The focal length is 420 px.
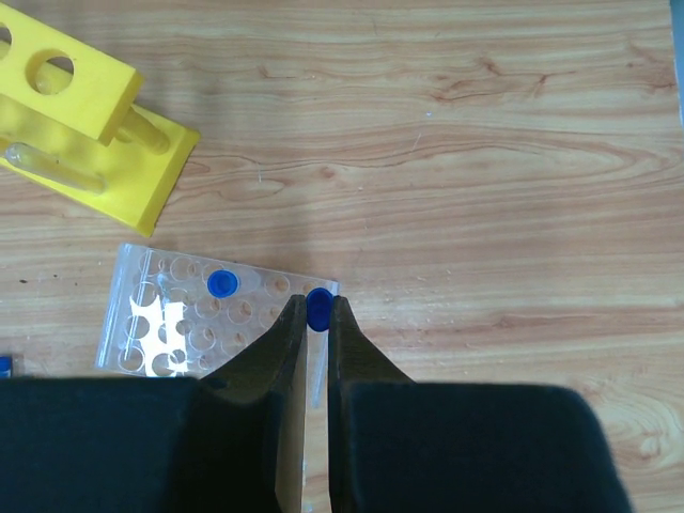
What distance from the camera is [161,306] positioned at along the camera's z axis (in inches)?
10.28

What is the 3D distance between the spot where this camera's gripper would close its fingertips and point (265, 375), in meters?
0.069

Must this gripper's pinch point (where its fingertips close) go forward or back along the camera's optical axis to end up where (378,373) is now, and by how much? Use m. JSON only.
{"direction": "back", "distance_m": 0.067}

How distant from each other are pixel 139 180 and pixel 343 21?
17.9 cm

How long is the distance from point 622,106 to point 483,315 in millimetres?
186

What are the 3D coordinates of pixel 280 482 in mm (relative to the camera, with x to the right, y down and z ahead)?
(-9, 36, 65)

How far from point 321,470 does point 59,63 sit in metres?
0.328

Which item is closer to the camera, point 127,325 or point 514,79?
point 127,325

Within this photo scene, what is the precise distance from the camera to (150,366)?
263 millimetres

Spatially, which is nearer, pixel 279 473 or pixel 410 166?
pixel 279 473

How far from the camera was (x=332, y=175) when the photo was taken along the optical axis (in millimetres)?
287

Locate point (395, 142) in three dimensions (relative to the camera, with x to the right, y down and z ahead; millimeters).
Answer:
(40, -78, 290)

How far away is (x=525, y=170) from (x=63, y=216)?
1.049ft

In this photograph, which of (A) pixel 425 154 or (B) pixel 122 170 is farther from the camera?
(A) pixel 425 154

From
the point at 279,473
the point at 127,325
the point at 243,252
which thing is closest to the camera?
the point at 279,473

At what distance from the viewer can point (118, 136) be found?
26.6 cm

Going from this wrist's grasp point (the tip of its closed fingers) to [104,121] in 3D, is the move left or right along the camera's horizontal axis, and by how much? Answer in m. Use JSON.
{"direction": "left", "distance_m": 0.102}

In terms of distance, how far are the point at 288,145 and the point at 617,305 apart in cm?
25.7

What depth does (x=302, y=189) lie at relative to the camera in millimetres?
285

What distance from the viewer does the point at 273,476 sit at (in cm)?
6.1

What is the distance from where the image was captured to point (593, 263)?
292mm

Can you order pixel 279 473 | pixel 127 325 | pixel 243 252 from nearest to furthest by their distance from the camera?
1. pixel 279 473
2. pixel 127 325
3. pixel 243 252

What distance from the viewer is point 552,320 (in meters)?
0.288

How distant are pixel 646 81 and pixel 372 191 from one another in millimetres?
220

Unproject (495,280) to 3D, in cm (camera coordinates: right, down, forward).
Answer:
(10.9, 1.9, 28.8)

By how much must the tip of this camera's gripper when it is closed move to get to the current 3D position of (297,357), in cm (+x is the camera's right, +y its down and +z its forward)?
(-0.3, 0.4, -5.6)

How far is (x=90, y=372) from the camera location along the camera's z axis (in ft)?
0.888
